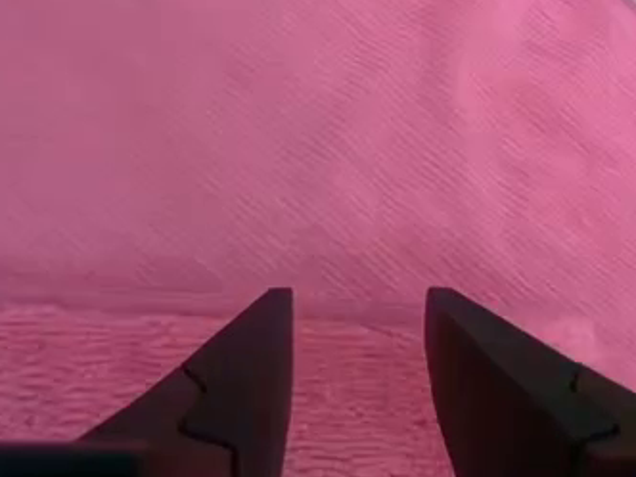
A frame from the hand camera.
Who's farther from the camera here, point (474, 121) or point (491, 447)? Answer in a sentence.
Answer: From the camera's viewpoint, the farther of point (474, 121) and point (491, 447) is point (474, 121).
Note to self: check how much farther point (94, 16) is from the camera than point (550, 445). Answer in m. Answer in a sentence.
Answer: Along the optical axis, point (94, 16) is offset behind point (550, 445) by 0.083 m.
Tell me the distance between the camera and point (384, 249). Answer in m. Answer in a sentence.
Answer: The scene depth at point (384, 249) is 0.154 m.
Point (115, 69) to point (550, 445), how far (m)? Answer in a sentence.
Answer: A straight line from point (115, 69) to point (550, 445) would be 0.127 m long.
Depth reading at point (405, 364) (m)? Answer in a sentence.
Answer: Relative to the camera, point (405, 364) sits at a depth of 0.150 m.
